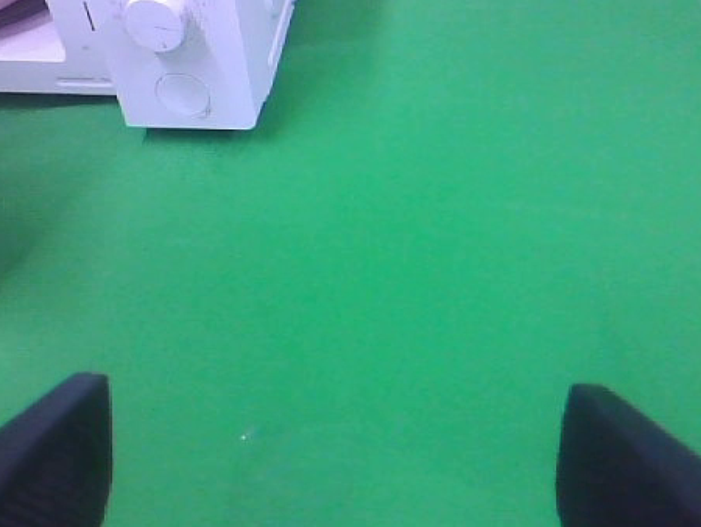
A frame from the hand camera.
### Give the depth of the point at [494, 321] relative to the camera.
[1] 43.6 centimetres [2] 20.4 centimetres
1

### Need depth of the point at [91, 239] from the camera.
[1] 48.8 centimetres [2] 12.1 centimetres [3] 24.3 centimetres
1

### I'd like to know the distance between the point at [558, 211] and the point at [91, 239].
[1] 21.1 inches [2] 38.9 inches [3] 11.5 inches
3

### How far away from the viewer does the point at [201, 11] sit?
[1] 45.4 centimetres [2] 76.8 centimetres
1

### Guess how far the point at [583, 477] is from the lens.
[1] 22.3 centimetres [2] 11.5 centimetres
2

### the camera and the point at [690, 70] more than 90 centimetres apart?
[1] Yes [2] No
2

